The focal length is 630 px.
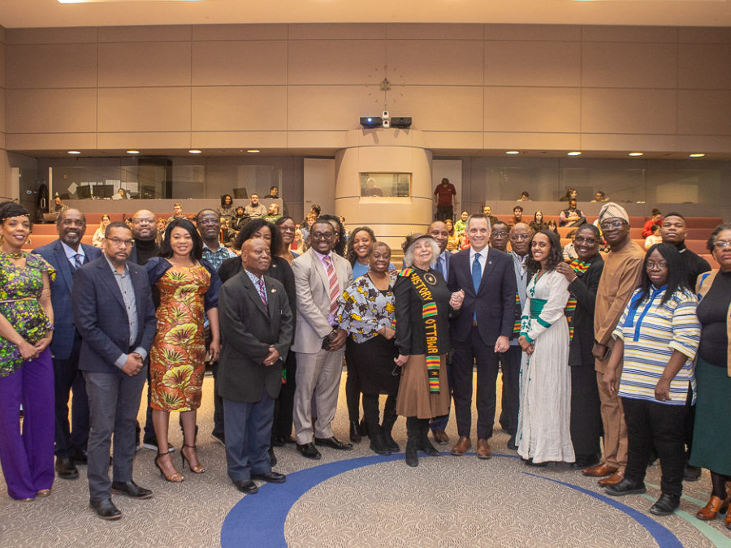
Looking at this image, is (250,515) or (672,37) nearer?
(250,515)

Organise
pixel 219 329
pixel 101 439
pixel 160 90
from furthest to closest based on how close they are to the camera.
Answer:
pixel 160 90 > pixel 219 329 > pixel 101 439

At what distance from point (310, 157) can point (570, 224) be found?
7865 mm

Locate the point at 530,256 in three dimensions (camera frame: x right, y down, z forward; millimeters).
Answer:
(1328, -137, 5107)

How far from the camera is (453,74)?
670 inches

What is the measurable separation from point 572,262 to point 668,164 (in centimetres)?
1609

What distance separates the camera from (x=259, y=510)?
382 cm

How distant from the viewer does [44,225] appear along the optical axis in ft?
57.0

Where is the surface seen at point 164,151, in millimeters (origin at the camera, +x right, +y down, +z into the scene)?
(-5709, -3480, 17570)

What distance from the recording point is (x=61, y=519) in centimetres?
360

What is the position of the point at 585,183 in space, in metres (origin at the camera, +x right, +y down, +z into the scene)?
(6.50, -2.67, 18.85)

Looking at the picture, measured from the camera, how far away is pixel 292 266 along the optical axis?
4958mm

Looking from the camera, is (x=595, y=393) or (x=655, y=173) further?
(x=655, y=173)

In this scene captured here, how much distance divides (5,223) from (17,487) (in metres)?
1.66

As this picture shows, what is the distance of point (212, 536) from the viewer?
11.2 ft

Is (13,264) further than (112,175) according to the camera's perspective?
No

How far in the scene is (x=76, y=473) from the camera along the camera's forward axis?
435 centimetres

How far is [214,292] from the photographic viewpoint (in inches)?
183

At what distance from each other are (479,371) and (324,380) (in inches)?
49.1

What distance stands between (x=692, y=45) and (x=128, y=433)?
1817 cm

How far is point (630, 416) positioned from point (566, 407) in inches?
28.7

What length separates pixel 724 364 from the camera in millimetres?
3670

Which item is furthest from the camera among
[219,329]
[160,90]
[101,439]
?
[160,90]
